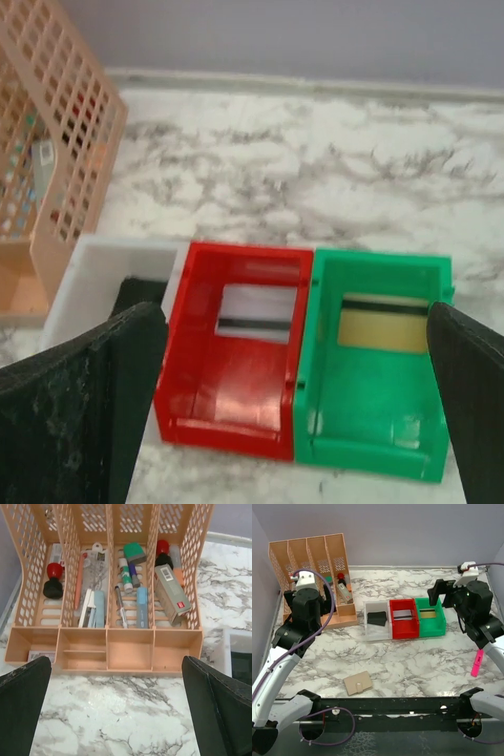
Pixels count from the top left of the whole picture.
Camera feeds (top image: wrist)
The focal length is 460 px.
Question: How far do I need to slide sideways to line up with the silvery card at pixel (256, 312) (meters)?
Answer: left by 0.050 m

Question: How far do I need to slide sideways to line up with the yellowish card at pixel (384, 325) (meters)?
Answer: right by 0.079 m

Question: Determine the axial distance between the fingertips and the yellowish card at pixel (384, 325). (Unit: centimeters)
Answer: 15.5 cm

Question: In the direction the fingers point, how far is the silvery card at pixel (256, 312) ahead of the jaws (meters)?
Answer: 0.173 m

